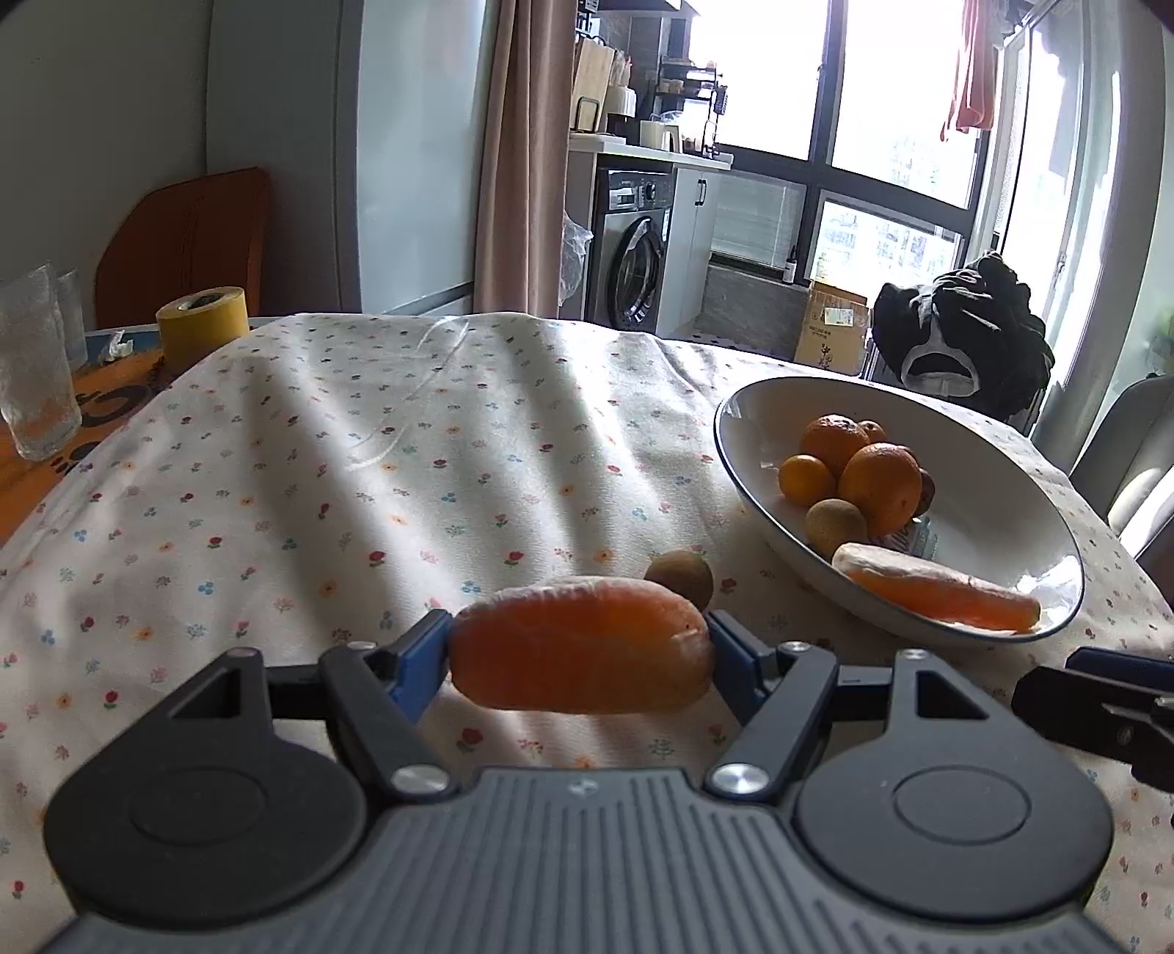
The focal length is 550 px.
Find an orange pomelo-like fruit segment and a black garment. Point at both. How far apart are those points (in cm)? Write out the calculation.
Orange pomelo-like fruit segment: at (580, 646), depth ~ 12.4 cm
Black garment: at (969, 331), depth ~ 87.3 cm
Difference across the image ~ 87.8 cm
Depth difference = 87.3 - 12.4 = 74.9 cm
Distance = sqrt(difference across the image**2 + depth difference**2) = sqrt(87.8**2 + 74.9**2) = 115.4 cm
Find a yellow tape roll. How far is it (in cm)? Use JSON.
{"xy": [202, 323], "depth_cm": 32.9}
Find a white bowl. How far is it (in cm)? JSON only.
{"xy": [1013, 478], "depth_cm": 24.0}
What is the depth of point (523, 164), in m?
0.988
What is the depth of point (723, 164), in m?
2.150
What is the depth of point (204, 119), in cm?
77.5
